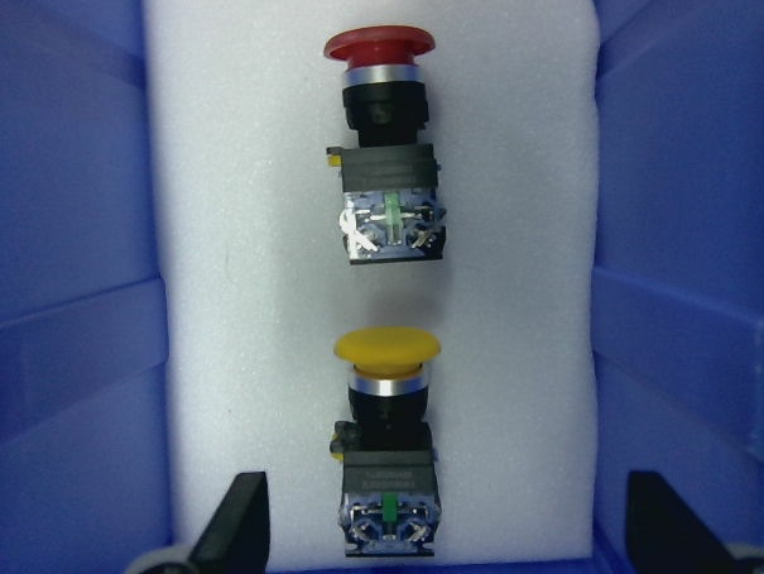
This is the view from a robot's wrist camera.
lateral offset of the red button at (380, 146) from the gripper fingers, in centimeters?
Looks like 2.2 cm left.

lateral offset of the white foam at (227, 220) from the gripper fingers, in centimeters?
Looks like 8.3 cm left.

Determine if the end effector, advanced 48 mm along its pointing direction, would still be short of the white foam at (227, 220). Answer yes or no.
yes

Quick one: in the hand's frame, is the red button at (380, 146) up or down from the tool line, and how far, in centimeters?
Shift 9.6 cm up.

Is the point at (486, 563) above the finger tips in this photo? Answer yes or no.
No.

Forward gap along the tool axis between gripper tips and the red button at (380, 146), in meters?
Still 0.049 m.

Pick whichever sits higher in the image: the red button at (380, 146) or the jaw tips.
In the image, the red button at (380, 146) appears higher than the jaw tips.

